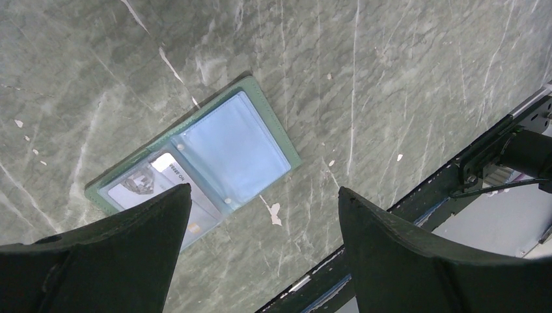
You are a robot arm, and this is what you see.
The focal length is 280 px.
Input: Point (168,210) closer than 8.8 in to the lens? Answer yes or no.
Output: yes
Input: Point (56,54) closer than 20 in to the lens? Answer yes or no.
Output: yes
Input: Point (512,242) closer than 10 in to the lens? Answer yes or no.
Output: no
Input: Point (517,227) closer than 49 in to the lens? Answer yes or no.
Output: yes
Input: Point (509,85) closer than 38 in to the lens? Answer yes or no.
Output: yes
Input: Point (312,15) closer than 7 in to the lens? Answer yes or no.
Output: no
